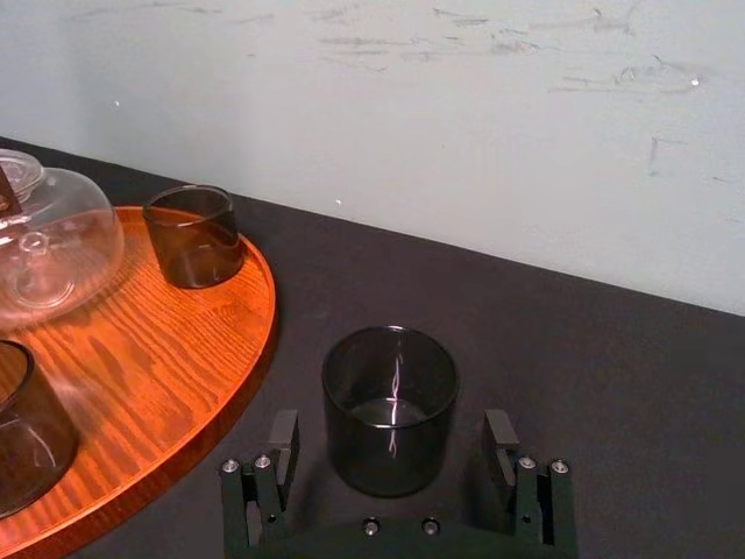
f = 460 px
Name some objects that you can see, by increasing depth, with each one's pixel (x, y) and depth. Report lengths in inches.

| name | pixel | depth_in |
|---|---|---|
| dark glass cup | [38, 441] | 8.6 |
| dark glass cup | [391, 391] | 10.5 |
| round wooden tray | [150, 373] | 11.5 |
| clear glass teapot | [62, 238] | 12.3 |
| dark glass cup | [196, 241] | 13.4 |

